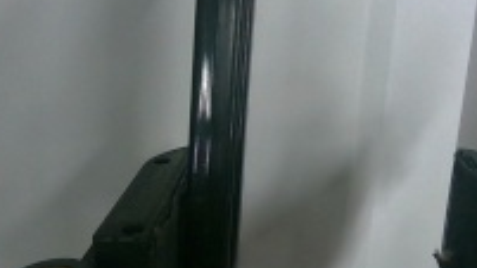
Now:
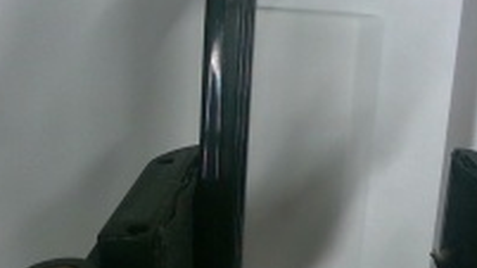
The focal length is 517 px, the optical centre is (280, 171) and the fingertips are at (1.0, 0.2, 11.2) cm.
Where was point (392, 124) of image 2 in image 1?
[404, 105]
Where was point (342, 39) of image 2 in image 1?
[353, 10]
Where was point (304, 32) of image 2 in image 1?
[312, 1]
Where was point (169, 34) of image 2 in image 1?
[156, 3]
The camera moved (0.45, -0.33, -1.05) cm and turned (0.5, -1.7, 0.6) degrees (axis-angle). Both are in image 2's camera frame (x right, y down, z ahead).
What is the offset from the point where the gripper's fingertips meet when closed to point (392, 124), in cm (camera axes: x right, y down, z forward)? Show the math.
Match in image 1: (404, 105)
Lens distortion: small
With the camera's turn undone = (404, 105) rotated by (-0.5, 1.7, -0.6) degrees = (420, 108)
Parallax in x = 420 − 392 = 28 px
Pixels from centre = 420 − 280 = 140 px
Depth = (focal length × move right − pixels from centre × move ahead) / parallax = (517 × 0.45 − 140 × (-1.05)) / 28 = (232.65 − (-147)) / 28 = 379.65 / 28 = 13.6 cm
Right of the camera = (x − centre x) × depth / focal length = (392 − 280) × 13.6 / 517 = 2.9 cm
Down from the camera = (y − centre y) × depth / focal length = (124 − 171) × 13.6 / 517 = -1.2 cm
From the fingertips = (right, down, depth) − fingertips = (2.9, -1.2, 13.6) − (1.0, 0.2, 11.2) = (1.9, -1.4, 2.4) cm
If I closed now, would that point be between the fingertips? no
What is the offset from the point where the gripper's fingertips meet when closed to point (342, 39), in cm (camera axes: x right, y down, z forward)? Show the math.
Match in image 1: (353, 10)
Lens distortion: small
With the camera's turn undone = (353, 10) rotated by (-0.5, 1.7, -0.6) degrees = (367, 13)
Parallax in y = 13 − 39 = -26 px
Pixels from centre = 13 − 171 = -158 px
Depth = (focal length × move down − pixels from centre × move ahead) / parallax = (517 × (-0.33) − (-158) × (-1.05)) / (-26) = (-170.61 − 165.9) / (-26) = -336.51 / (-26) = 12.9 cm
Right of the camera = (x − centre x) × depth / focal length = (342 − 280) × 12.9 / 517 = 1.5 cm
Down from the camera = (y − centre y) × depth / focal length = (39 − 171) × 12.9 / 517 = -3.3 cm
From the fingertips = (right, down, depth) − fingertips = (1.5, -3.3, 12.9) − (1.0, 0.2, 11.2) = (0.5, -3.5, 1.7) cm
If I closed now, would that point be between the fingertips? no
